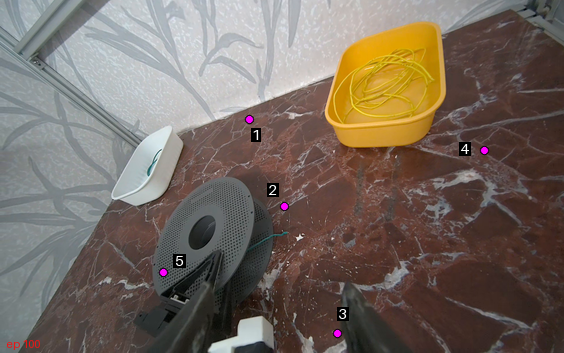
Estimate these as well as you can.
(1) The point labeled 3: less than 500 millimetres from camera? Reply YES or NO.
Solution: YES
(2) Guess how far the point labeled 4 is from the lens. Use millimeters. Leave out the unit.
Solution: 268
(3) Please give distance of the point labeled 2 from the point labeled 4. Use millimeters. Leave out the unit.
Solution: 294
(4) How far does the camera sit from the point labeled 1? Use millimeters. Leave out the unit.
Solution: 576
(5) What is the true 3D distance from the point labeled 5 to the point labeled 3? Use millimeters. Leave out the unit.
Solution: 263
